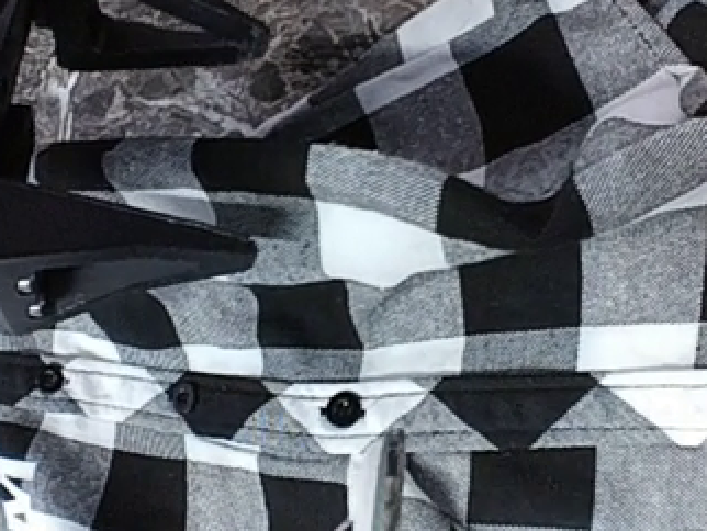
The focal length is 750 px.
How far is the brooch seen at <389, 499> from where the picture was taken?
Answer:
About 3.6 inches.
Give me the range from the camera to the button placket seen at <339, 404>.
Answer:
Roughly 10.1 inches from the viewpoint.
What's the distance from my viewpoint to the surface at <176, 413>?
Answer:
I'd estimate 11.5 inches.
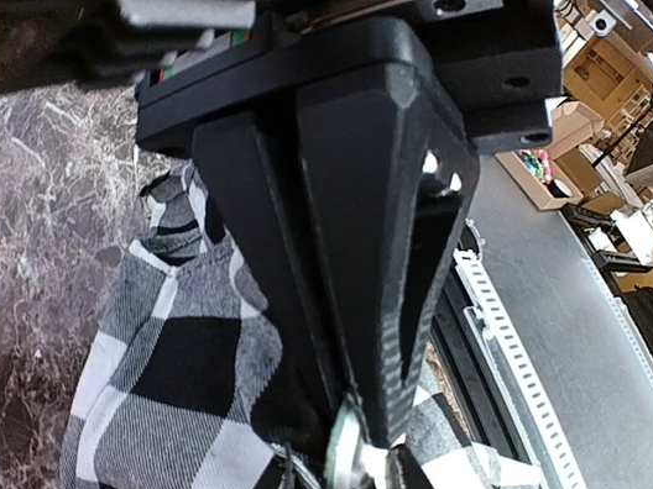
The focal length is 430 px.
How far is the surface at <76, 335> from where the picture was taken?
Answer:
About 7.9 inches.
Give me the range from the camera to the surface at <460, 303>.
Answer:
Roughly 15.2 inches from the viewpoint.
What's the distance from my viewpoint to the brooch seen at <344, 457>?
Answer:
I'd estimate 3.2 inches.
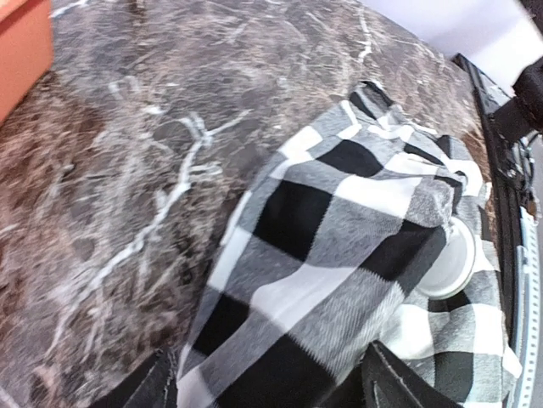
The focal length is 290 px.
How far is the shirt seen at <322, 246> from where the picture was taken?
Answer:
About 5.7 inches.
Give me the range from the camera to the surface at <500, 71>.
Answer:
Roughly 17.4 inches from the viewpoint.
What's the distance from my viewpoint to the surface at <237, 251>?
Answer:
I'd estimate 6.7 inches.
